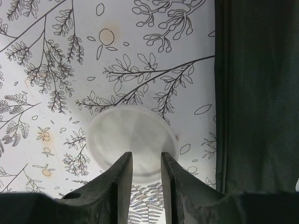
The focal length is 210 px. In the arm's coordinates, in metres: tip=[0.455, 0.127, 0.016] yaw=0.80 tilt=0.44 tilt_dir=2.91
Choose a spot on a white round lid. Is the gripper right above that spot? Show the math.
White round lid: pixel (130, 134)
Going straight down, the gripper lands at: (147, 153)
Error right in the image ≈ -0.013 m
Error up in the image ≈ 0.014 m
Image right, in the arm's axes = (cos(yaw), sin(yaw)) = (cos(0.80), sin(0.80)) = (0.697, 0.717)
Image up, in the arm's axes = (-sin(yaw), cos(yaw)) = (-0.717, 0.697)
Move = error right · image right + error up · image up = -0.013 · (0.697, 0.717) + 0.014 · (-0.717, 0.697) = (-0.019, 0.000) m
Target = tip + move = (0.455, 0.127) + (-0.019, 0.000) = (0.436, 0.127) m
Length of the move = √((-0.019)² + 0.000²) = 0.019 m
Lined up (within 0.02 m)? 0.019 < 0.02, so yes
